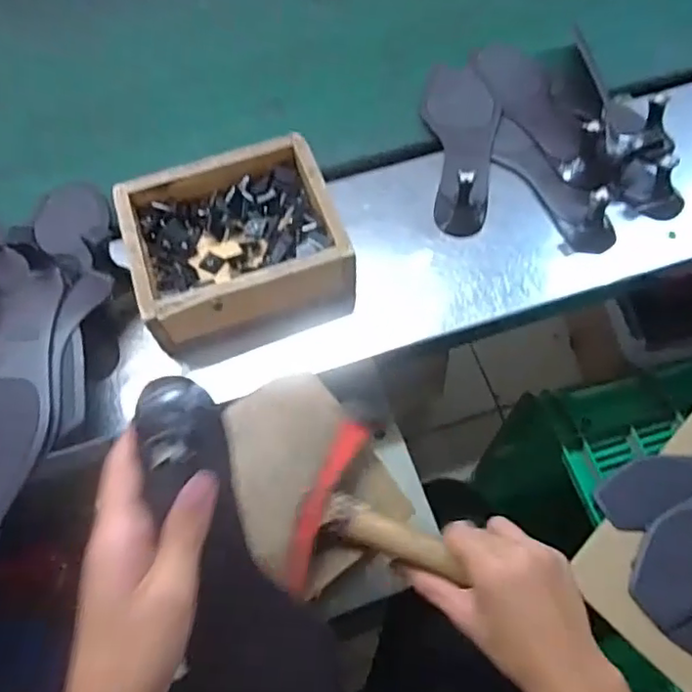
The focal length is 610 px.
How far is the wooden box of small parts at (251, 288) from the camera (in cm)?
54.9
